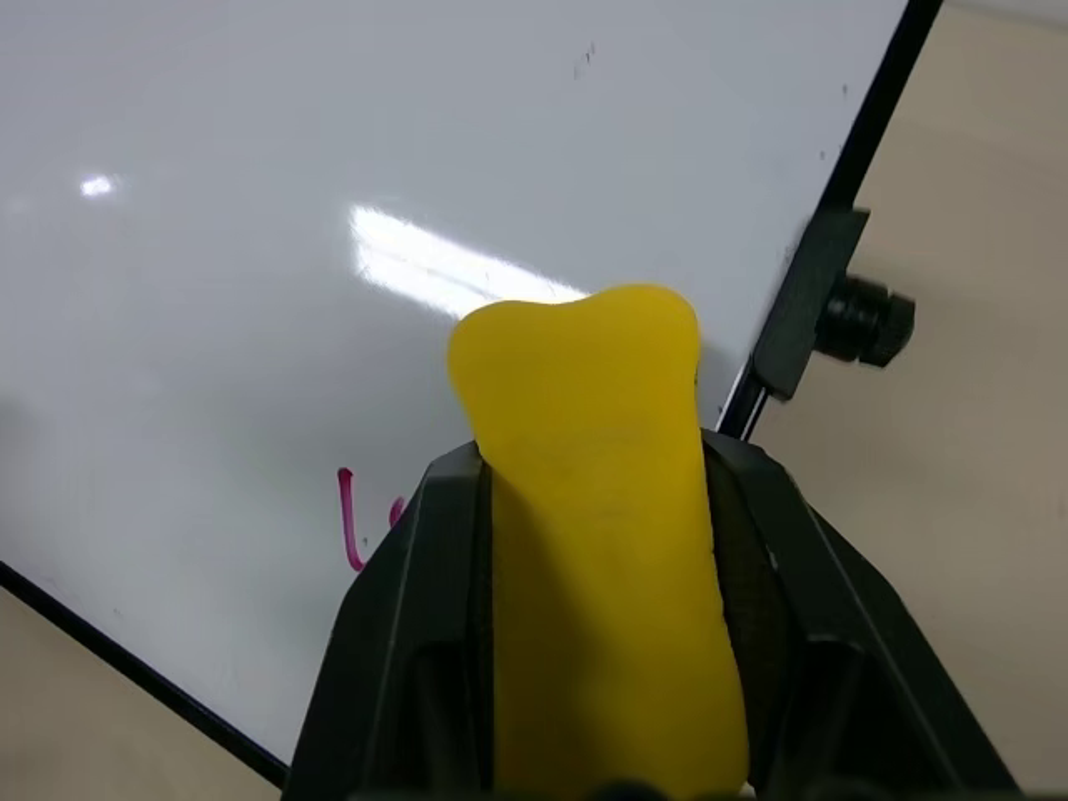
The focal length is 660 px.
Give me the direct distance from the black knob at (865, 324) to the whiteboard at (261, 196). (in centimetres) 12 cm
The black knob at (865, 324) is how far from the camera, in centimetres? 11 cm
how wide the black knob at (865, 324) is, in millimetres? 16 mm
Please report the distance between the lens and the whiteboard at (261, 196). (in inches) 5 in
